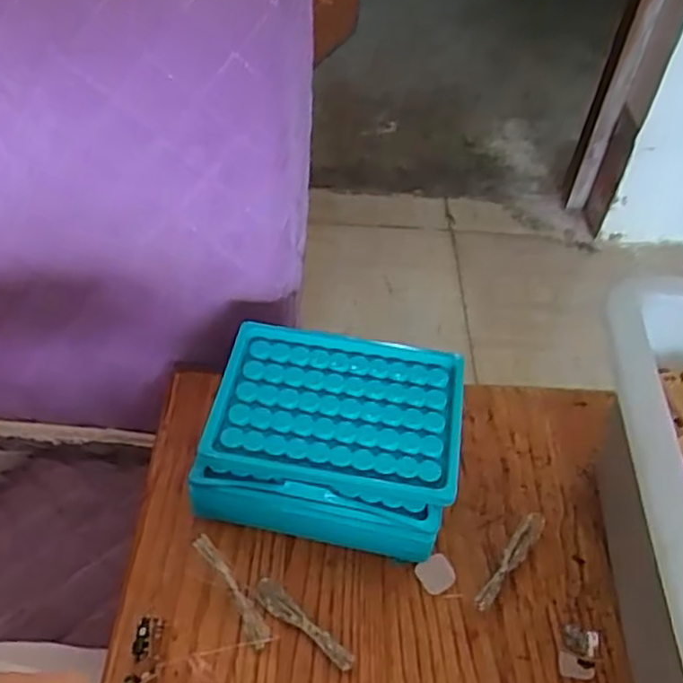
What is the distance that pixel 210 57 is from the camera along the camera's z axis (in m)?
0.365

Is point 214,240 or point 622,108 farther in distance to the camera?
point 622,108

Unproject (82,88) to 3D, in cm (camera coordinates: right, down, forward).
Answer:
(-13.5, -13.2, 36.7)

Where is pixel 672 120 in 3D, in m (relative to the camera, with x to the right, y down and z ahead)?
(0.660, -0.440, 1.416)

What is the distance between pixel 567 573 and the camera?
395 millimetres

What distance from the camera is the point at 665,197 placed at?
1580 mm

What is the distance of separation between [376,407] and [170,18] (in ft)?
0.751

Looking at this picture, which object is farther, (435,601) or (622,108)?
(622,108)

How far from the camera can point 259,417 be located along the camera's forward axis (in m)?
0.383

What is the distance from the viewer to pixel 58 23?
35.4 centimetres

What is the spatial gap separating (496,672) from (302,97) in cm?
31.9

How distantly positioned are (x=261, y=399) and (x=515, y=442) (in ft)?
0.564

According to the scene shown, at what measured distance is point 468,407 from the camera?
47.2 centimetres

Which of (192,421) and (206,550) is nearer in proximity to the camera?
(206,550)

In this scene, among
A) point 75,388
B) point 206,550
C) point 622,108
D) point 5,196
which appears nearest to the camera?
point 206,550

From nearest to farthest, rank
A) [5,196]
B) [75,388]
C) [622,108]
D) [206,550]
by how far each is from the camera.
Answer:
[206,550] < [5,196] < [75,388] < [622,108]

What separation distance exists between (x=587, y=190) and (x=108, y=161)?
1.519 metres

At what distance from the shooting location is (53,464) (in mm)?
529

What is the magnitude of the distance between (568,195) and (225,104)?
59.70 inches

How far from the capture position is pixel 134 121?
381 millimetres

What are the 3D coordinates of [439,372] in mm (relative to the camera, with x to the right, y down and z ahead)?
(57, 18, 412)

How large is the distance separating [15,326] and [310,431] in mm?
217

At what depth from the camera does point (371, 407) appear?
0.393m
